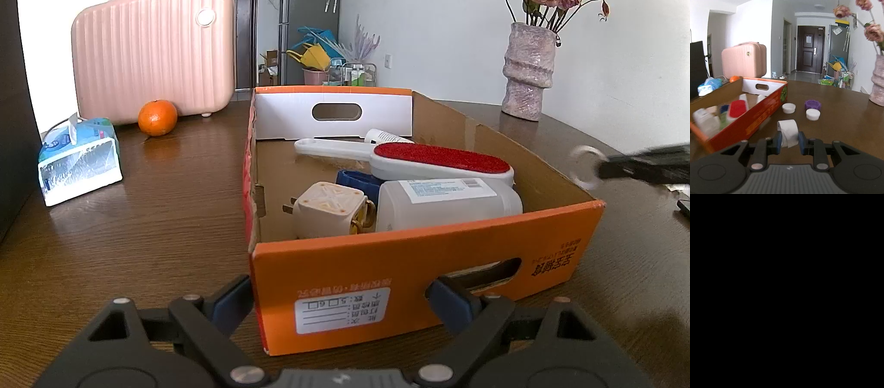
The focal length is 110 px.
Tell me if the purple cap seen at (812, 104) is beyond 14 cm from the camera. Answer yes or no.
yes
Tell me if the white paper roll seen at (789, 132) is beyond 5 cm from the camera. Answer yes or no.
yes
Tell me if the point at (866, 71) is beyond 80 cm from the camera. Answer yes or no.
yes
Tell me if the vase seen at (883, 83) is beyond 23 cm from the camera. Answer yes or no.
yes
